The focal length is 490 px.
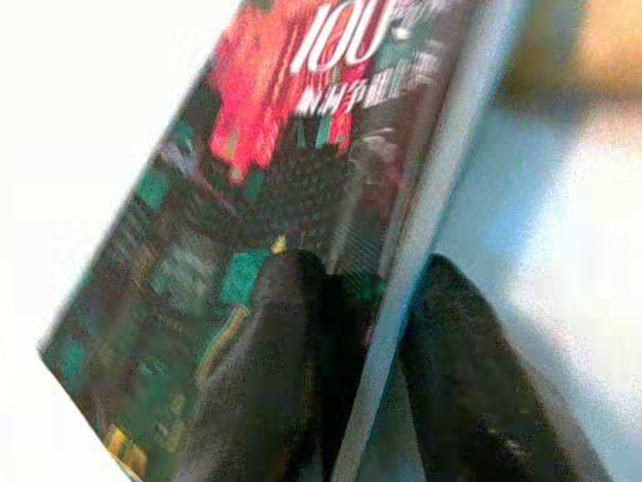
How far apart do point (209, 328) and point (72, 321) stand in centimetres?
7.6

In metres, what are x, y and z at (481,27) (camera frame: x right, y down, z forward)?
(0.029, -0.039, 0.088)

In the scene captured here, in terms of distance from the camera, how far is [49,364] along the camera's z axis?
170mm

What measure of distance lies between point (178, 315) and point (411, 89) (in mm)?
92

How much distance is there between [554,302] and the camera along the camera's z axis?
0.310ft

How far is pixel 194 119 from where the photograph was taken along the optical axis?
0.581 ft

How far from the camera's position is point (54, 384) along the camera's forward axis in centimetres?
16.3

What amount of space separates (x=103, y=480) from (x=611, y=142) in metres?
0.150

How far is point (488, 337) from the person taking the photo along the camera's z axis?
0.071 metres

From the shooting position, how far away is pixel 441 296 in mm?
80

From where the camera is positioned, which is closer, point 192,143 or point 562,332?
point 562,332

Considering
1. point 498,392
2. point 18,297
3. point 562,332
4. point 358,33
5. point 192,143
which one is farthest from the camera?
point 18,297

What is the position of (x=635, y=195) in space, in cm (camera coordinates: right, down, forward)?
(6.2, -0.9, 9.5)

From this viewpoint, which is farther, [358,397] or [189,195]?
[189,195]

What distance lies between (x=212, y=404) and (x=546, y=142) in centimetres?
8.5

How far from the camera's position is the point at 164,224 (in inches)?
6.40

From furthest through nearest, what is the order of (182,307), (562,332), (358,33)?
(182,307), (358,33), (562,332)

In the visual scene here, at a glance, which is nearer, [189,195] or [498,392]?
[498,392]

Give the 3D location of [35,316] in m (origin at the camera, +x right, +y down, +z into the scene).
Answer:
(-0.108, 0.029, 0.185)

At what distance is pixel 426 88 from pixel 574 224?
0.135 ft

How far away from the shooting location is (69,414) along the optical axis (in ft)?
0.503

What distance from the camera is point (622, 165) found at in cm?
9.7

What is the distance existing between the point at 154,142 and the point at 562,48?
0.478ft
